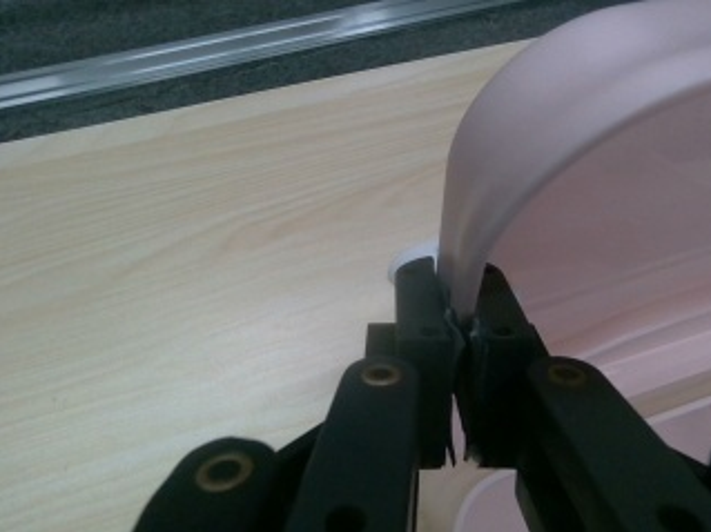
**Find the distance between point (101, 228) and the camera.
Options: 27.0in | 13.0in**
13.0in

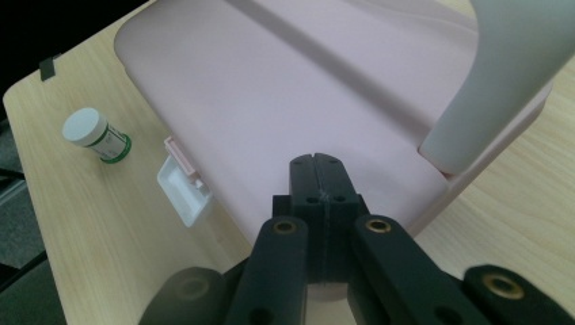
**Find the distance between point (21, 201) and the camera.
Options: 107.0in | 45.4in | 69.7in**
45.4in

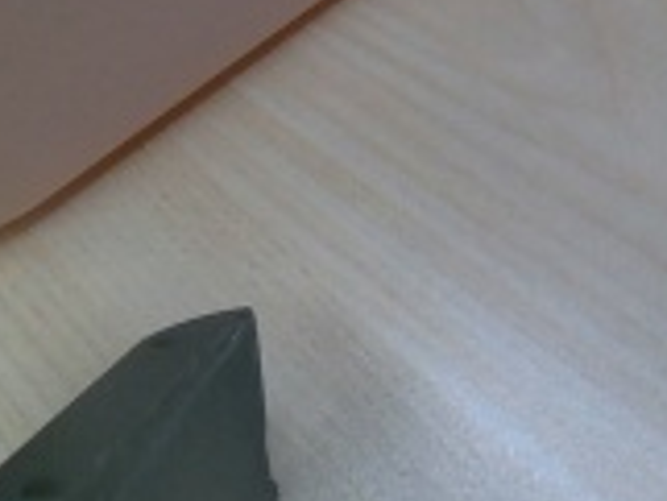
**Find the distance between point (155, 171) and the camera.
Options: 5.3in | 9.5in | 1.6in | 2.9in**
5.3in

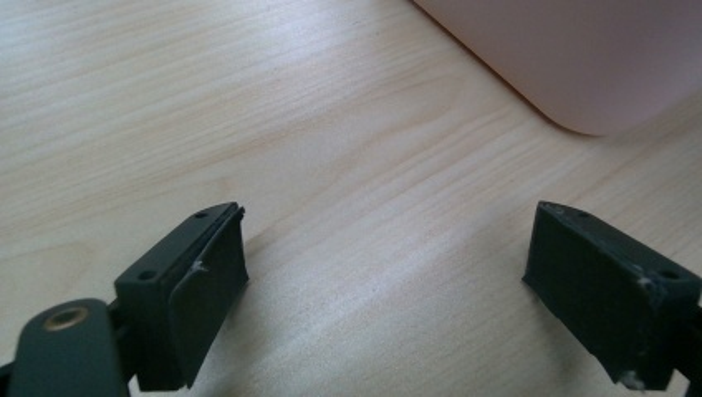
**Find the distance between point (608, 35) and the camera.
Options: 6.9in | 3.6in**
3.6in

